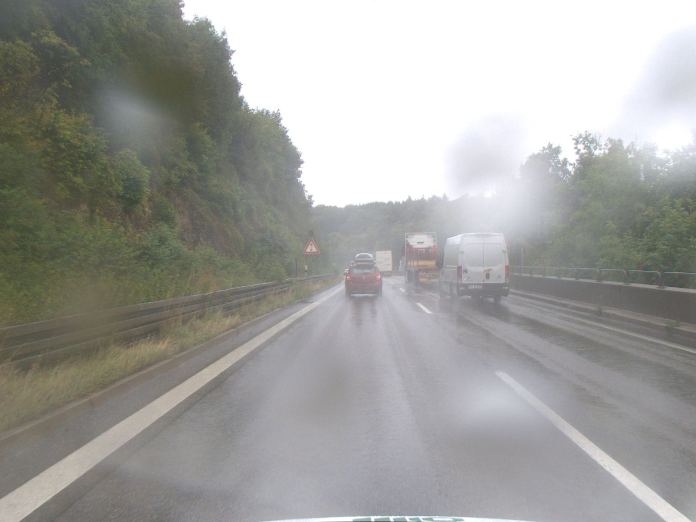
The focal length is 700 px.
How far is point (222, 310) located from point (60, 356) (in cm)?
751

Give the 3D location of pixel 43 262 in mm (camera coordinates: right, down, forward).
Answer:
(-6558, 38, 15356)

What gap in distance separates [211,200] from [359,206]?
417 inches

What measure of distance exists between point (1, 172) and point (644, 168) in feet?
84.5

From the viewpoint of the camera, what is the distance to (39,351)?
775 cm

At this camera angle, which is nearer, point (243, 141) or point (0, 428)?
point (0, 428)

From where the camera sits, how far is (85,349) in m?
8.88

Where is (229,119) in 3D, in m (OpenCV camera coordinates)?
(-8.88, -10.11, 53.08)

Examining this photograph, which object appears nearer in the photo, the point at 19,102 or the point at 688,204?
the point at 19,102

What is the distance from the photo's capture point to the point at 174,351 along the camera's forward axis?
10838 millimetres

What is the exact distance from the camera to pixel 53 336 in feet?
26.5

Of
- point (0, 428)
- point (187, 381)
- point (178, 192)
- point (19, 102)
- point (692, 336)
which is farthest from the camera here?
point (178, 192)

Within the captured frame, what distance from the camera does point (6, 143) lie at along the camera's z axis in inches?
761

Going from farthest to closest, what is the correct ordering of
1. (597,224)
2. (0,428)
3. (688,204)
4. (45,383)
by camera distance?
(597,224), (688,204), (45,383), (0,428)

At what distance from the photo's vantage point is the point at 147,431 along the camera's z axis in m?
6.42

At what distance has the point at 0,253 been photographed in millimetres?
15416

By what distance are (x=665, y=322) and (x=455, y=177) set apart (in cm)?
3535

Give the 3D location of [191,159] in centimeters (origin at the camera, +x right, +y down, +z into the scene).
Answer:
(-998, -617, 4507)

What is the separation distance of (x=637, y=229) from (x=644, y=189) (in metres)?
3.10

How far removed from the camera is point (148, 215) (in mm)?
33880

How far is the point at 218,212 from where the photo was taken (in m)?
44.7

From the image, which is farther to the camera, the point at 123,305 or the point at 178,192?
the point at 178,192

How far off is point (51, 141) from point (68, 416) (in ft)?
53.3
